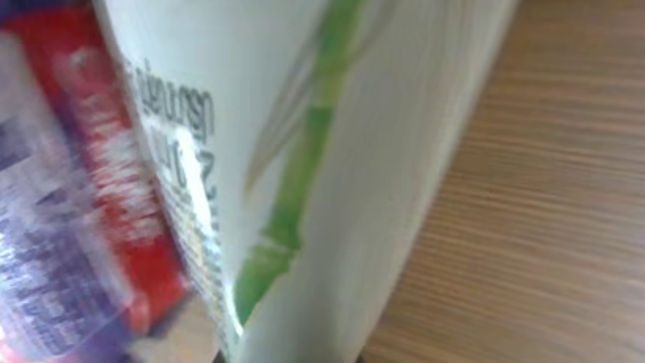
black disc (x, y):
no black disc visible
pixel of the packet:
304,129
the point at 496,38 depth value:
85 mm
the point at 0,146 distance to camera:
98 mm
